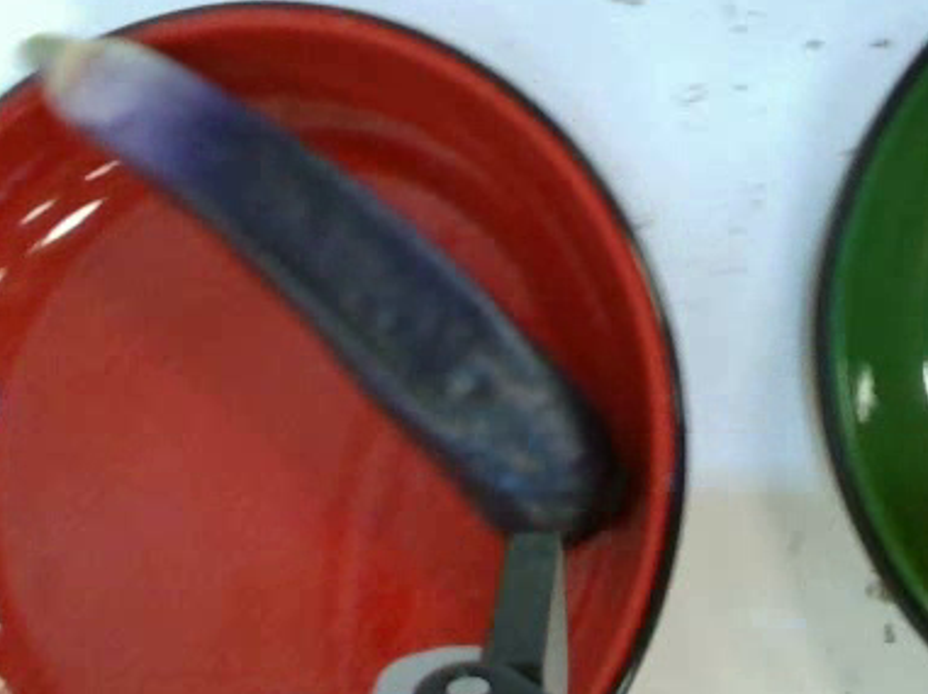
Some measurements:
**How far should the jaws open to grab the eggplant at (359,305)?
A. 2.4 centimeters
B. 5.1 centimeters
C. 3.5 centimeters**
C

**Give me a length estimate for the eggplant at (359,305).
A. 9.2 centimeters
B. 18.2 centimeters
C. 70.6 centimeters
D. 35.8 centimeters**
B

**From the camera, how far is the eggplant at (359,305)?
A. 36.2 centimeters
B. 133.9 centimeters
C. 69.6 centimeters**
A

